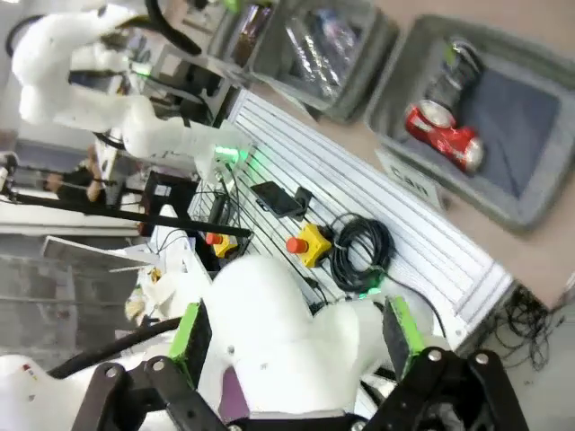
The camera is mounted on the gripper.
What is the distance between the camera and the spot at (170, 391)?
Its depth is about 8.4 centimeters.

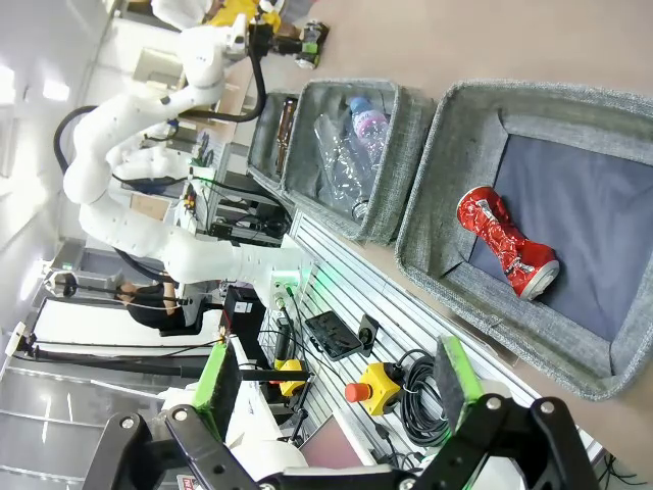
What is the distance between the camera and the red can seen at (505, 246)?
Its depth is about 32.5 centimeters.

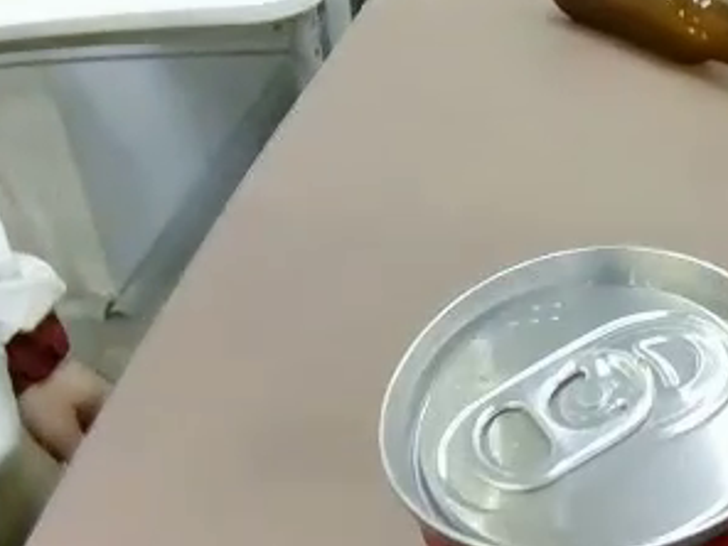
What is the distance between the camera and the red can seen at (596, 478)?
Its depth is about 8.7 centimeters.

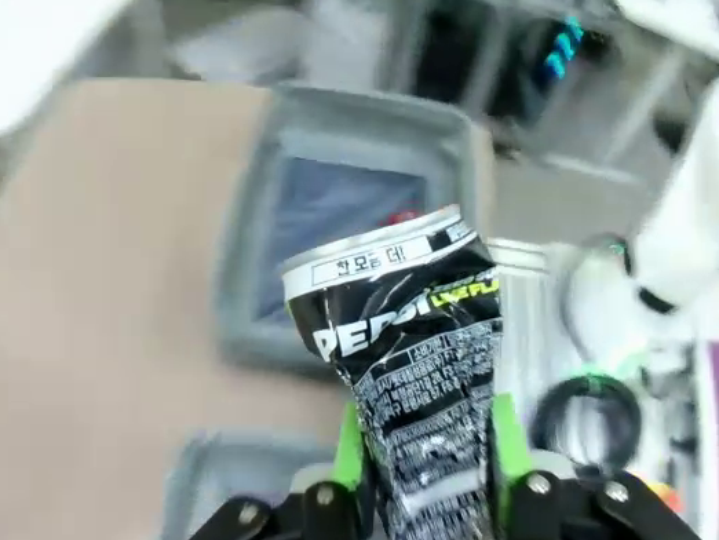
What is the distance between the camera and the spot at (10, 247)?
Its depth is about 46.4 centimeters.

